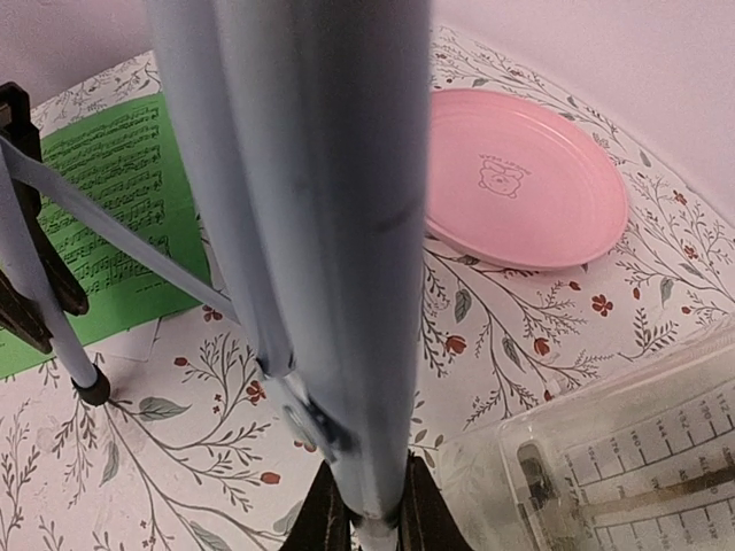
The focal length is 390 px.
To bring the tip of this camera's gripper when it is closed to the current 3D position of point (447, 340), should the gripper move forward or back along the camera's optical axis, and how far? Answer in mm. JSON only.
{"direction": "forward", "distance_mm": 121}

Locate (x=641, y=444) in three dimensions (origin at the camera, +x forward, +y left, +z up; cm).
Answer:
(7.7, -7.0, -4.4)

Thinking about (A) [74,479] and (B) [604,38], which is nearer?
(A) [74,479]

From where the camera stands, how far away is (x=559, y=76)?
16.14 inches

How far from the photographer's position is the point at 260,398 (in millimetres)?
191

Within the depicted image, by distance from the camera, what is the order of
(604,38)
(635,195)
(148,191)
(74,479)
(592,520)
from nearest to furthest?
1. (592,520)
2. (74,479)
3. (148,191)
4. (635,195)
5. (604,38)

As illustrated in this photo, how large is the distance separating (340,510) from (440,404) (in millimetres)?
135

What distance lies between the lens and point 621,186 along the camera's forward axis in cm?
25.7

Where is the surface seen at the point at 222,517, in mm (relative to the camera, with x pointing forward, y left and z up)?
(155, 71, -118)

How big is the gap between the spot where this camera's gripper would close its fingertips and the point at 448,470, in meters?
0.099

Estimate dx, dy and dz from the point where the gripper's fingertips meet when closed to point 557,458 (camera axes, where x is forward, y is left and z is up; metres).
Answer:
(0.015, -0.060, -0.008)

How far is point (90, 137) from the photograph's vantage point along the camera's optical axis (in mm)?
319

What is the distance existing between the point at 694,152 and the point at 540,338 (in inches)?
12.64

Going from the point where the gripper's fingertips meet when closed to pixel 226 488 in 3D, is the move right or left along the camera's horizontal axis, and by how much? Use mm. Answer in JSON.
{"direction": "left", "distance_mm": 71}

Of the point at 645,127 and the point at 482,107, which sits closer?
the point at 482,107

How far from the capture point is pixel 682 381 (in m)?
0.066

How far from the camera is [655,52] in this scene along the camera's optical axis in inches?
11.56

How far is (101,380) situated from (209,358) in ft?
0.207

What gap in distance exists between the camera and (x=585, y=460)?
0.316 ft

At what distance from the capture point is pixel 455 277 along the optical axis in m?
0.238

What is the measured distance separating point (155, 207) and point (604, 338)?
326 millimetres

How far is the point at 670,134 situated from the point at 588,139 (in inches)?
6.13

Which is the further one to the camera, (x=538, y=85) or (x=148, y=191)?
(x=538, y=85)

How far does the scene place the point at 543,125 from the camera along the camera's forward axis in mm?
311

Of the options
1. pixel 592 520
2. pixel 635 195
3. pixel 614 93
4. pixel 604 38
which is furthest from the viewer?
pixel 614 93

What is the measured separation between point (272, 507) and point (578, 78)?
1.697 feet

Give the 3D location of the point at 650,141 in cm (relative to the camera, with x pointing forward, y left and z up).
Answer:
(35.2, -32.3, 15.1)
